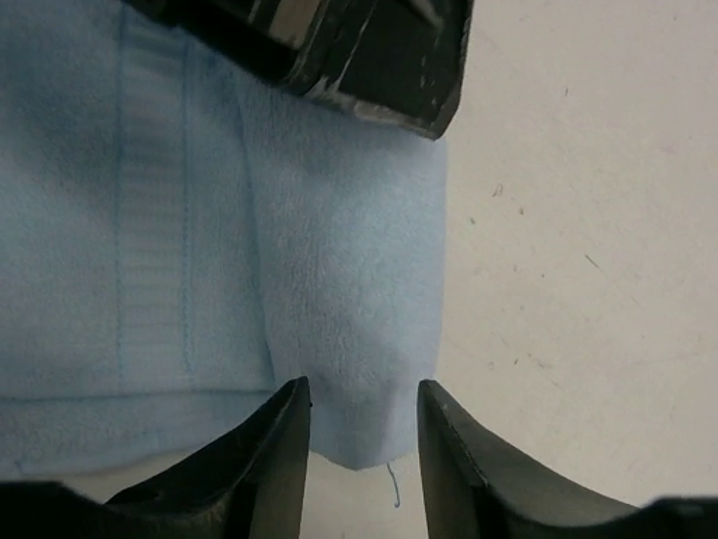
What is the distance that the fingertips are from the blue towel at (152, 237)?
1. 86 millimeters 2. 39 millimeters

1

